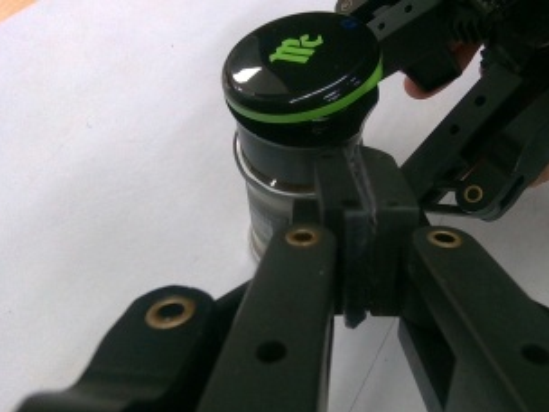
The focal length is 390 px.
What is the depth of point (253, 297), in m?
0.064
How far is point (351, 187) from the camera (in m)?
0.092
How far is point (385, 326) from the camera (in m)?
0.178
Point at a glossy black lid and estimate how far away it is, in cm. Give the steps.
Pixel: (302, 67)
Edge pixels: (225, 83), (379, 52)
Apparent size = √((379 − 225)² + (83 − 52)²) = 157 px
True size ≈ 3.8 cm
Distance = focal length × true size / apparent size = 390 × 3.8 / 157 = 9.4 cm
